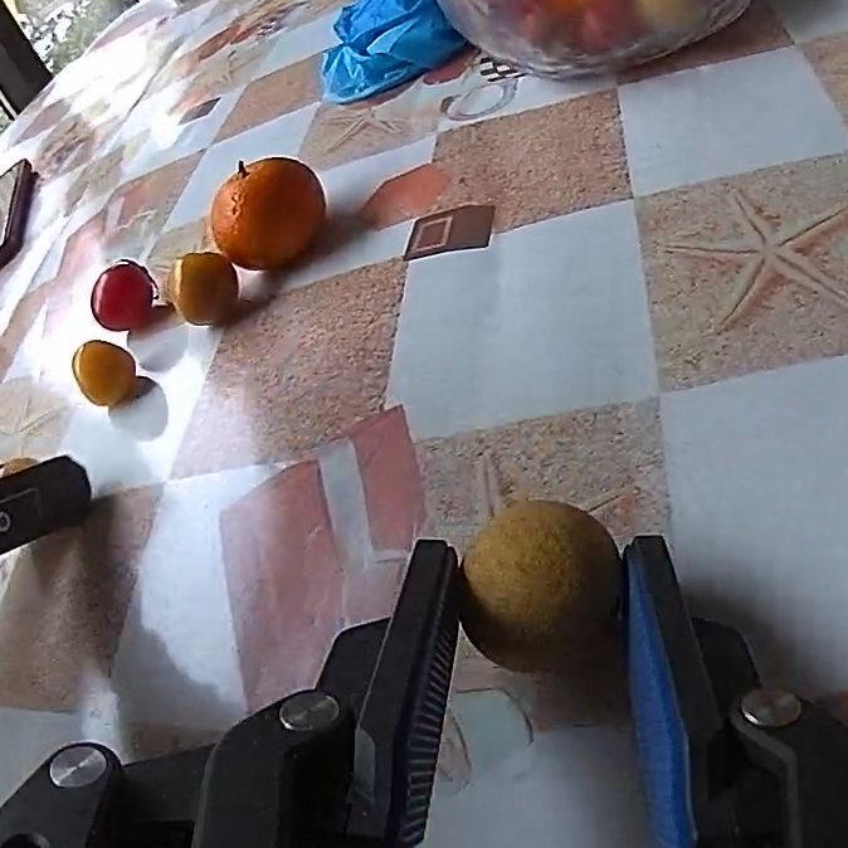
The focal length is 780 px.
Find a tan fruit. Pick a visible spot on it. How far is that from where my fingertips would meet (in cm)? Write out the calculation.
Where the fingertips would meet: pixel (541, 583), depth ≈ 12.9 cm
Tan fruit: pixel (540, 599), depth ≈ 10.5 cm
Forward = object depth - fingertip depth = 10.5 - 12.9 = -2.4 cm
Right of the fingertips ≈ 0.0 cm
Down from the fingertips ≈ -0.5 cm
Distance = sqrt(forward^2 + right^2 + down^2) = sqrt((-2.4)^2 + 0.0^2 + (-0.5)^2) = 2.5 cm
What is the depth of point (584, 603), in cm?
10.6
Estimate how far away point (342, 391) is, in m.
0.186
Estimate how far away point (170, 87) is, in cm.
43.7
